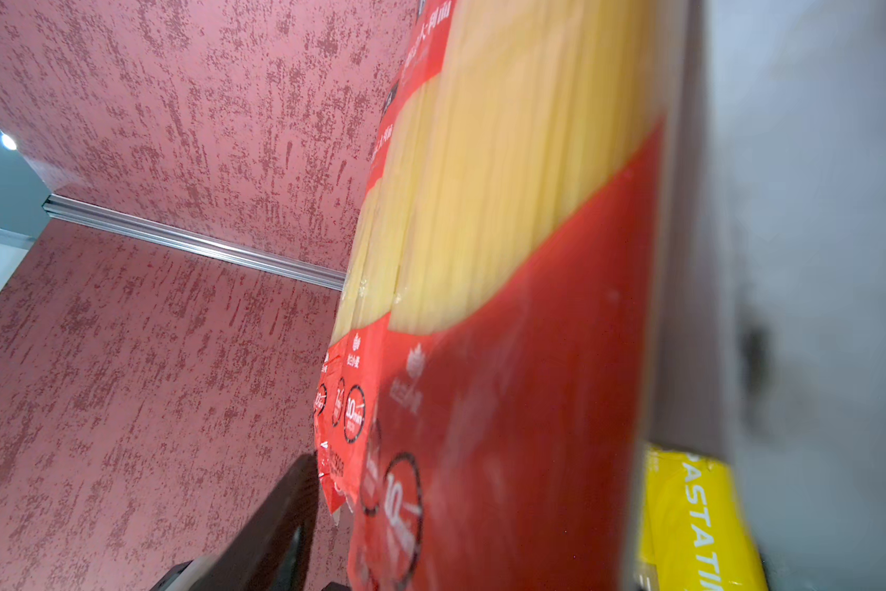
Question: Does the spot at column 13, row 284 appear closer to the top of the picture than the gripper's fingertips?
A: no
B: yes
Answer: B

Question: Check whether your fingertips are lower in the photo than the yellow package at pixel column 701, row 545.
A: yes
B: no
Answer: B

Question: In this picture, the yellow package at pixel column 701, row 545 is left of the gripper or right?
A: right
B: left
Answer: A

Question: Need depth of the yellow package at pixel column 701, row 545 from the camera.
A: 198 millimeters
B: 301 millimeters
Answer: B

